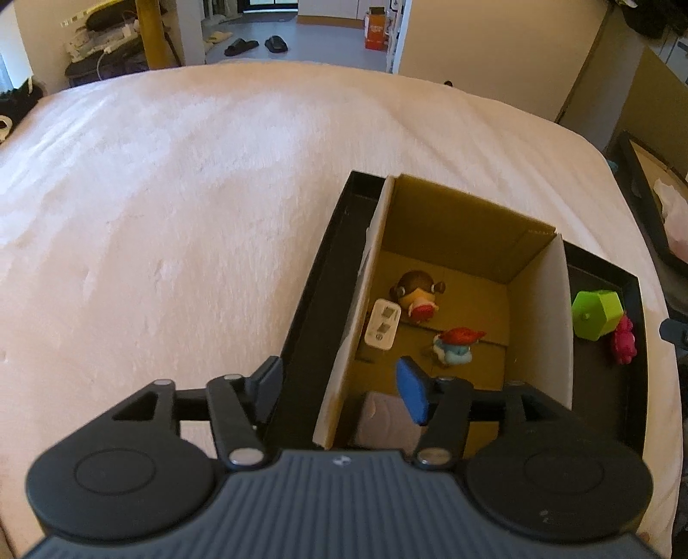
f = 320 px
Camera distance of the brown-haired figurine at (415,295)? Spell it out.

twenty-five centimetres

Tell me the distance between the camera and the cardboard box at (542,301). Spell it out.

twenty-three centimetres

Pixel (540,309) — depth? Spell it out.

twenty-three centimetres

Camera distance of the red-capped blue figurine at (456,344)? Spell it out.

twenty-two centimetres

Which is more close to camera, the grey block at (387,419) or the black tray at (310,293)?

the grey block

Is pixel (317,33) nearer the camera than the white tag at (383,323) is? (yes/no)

no

